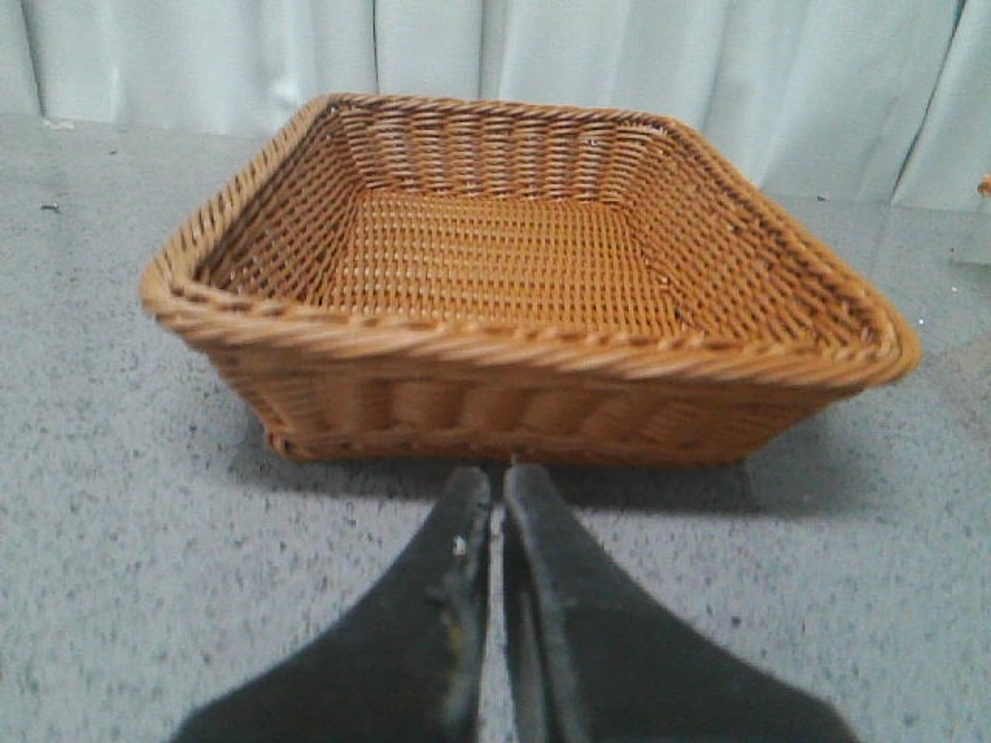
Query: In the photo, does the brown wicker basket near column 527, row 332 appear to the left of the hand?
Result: Nope
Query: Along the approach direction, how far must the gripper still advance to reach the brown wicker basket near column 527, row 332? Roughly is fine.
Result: 11 centimeters
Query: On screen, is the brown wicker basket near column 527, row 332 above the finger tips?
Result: Yep
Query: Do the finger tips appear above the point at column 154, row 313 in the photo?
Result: Nope
